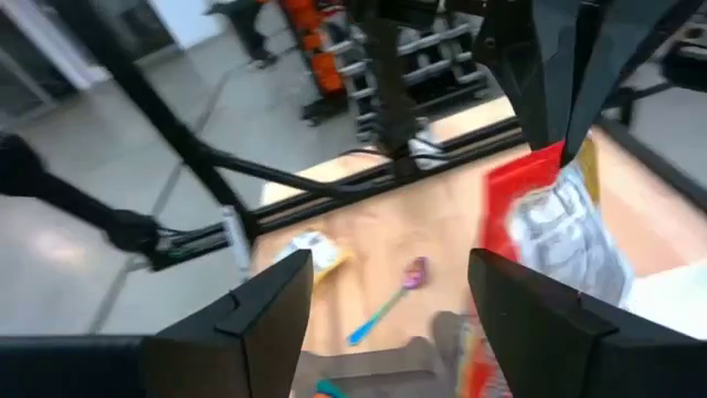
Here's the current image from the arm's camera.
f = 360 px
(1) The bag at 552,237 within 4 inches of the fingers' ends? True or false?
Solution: true
